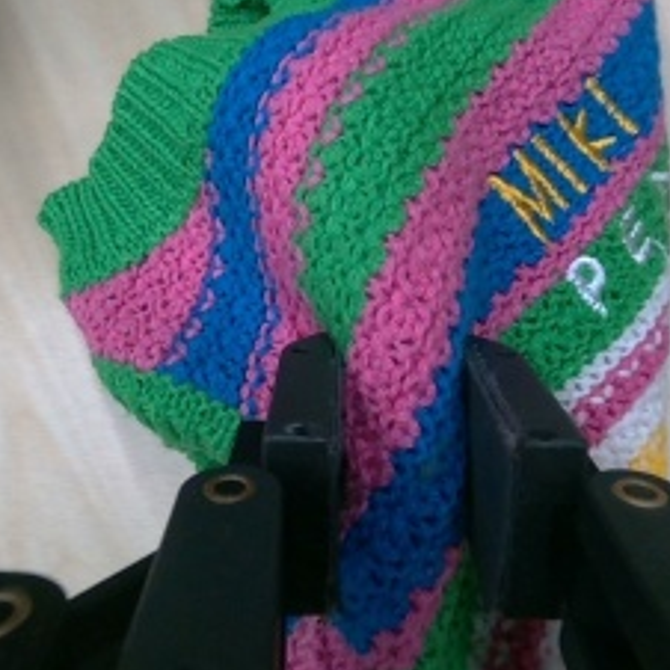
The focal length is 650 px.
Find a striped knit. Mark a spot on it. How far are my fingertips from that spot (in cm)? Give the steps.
Where the fingertips would meet: pixel (382, 375), depth: about 11.2 cm
Striped knit: pixel (377, 179), depth: about 8.5 cm
Ahead = object depth - fingertip depth = 8.5 - 11.2 = -2.7 cm
Right of the fingertips: about -0.3 cm
Down from the fingertips: about -2.7 cm
Total distance = sqrt(ahead^2 + right^2 + down^2) = sqrt((-2.7)^2 + (-0.3)^2 + (-2.7)^2) = 3.8 cm
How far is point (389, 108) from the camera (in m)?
0.09
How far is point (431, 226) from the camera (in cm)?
8.5
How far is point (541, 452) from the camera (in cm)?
6.7
